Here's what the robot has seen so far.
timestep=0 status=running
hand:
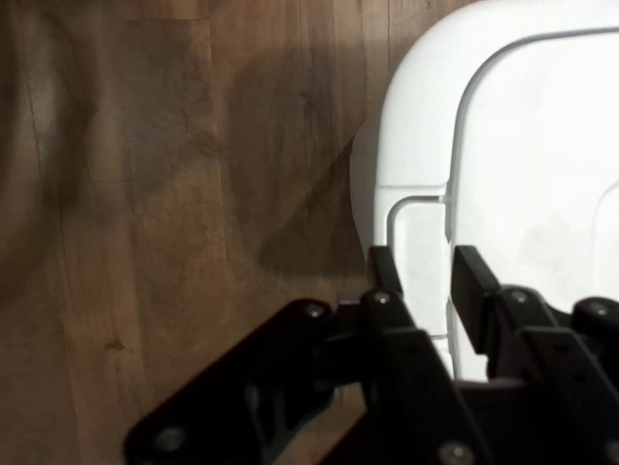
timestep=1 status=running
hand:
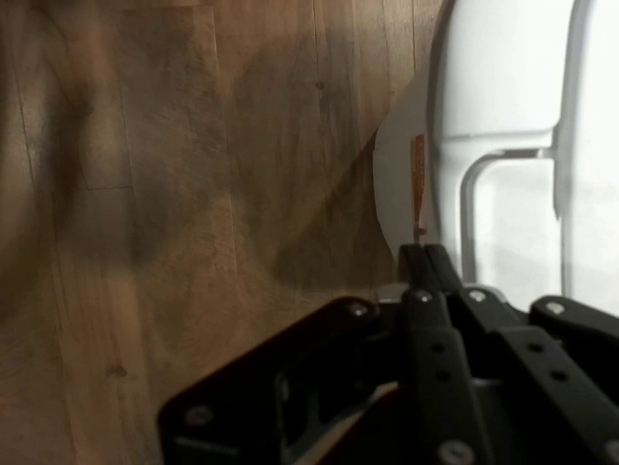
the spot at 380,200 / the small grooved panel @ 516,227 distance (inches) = 21.3
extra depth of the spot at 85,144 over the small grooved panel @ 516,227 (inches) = 22.8
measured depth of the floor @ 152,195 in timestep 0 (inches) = 33.6
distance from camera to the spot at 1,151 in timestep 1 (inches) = 30.1
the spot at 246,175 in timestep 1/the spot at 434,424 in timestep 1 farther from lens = spot at 246,175 in timestep 1
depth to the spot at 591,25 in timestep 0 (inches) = 10.0
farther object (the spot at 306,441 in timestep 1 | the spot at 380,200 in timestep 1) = spot at 380,200 in timestep 1
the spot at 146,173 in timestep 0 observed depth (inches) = 33.4
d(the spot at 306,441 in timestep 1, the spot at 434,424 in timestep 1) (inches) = 1.6
